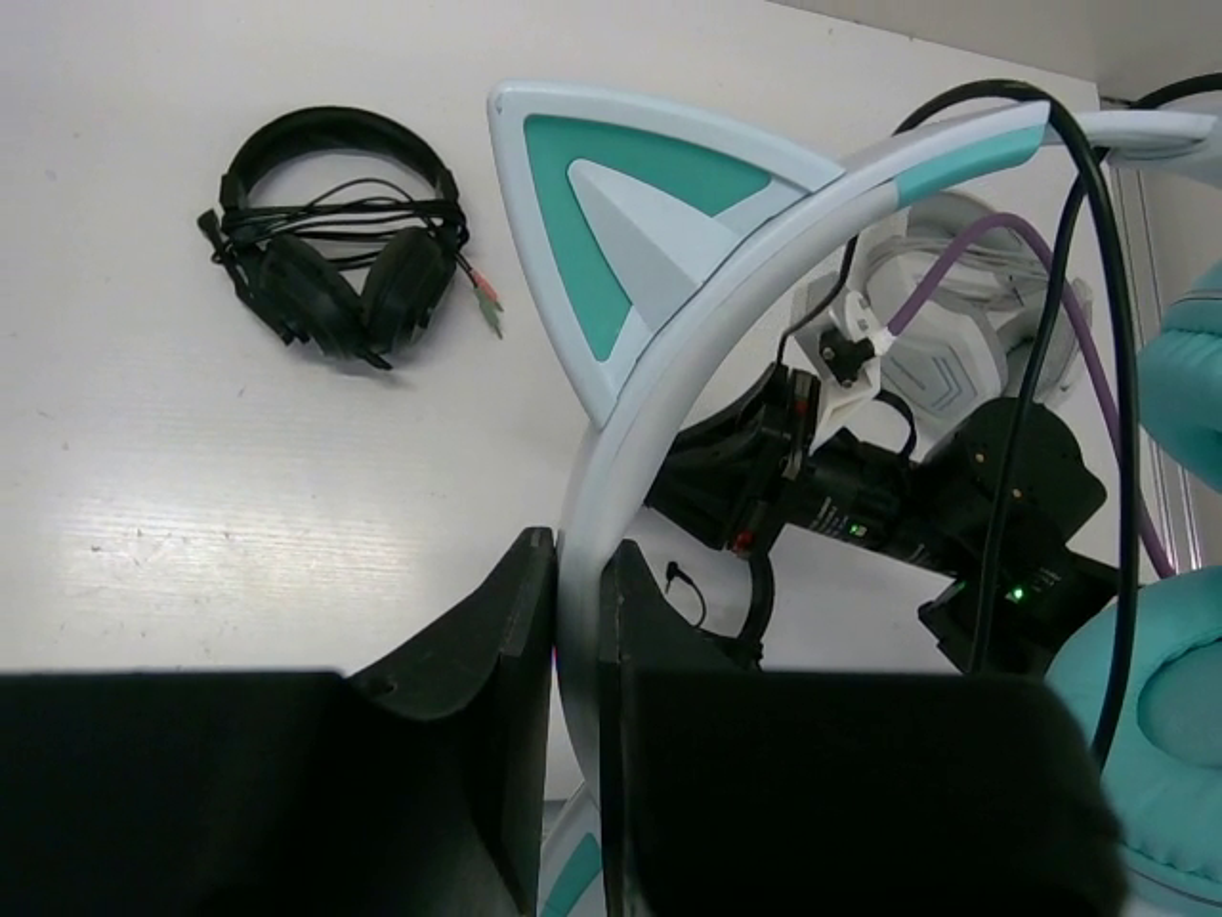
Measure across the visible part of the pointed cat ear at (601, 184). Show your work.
Physical span: about 4.3 cm
Opposite edges: (498, 87), (703, 281)
Span in the image = sqrt((703 - 498)^2 + (281 - 87)^2) = 282 px
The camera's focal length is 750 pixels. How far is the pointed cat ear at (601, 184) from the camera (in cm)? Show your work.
Depth = focal length * physical span / span in the image = 750 * 4.3 / 282 = 11.4 cm
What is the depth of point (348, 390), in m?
0.528
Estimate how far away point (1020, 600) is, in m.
0.363
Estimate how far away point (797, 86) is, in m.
0.690
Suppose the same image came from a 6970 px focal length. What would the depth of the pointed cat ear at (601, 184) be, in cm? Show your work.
Depth = focal length * physical span / span in the image = 6970 * 4.3 / 282 = 106.3 cm
